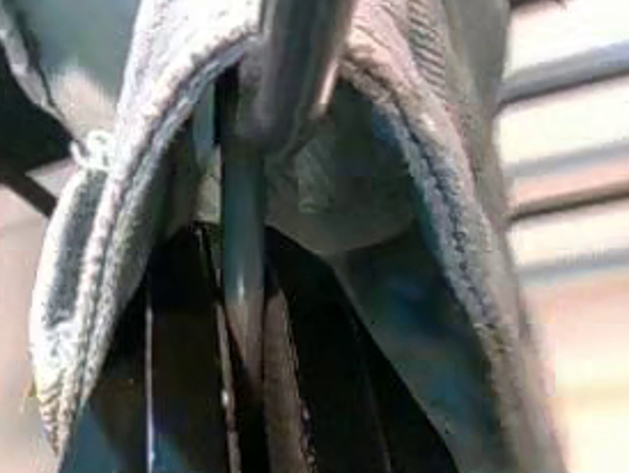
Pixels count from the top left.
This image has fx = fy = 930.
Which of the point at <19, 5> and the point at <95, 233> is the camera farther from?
point at <19, 5>
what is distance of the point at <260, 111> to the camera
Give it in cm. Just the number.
7.7
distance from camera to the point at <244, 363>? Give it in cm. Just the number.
8.0
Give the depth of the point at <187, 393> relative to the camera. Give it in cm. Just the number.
7.4
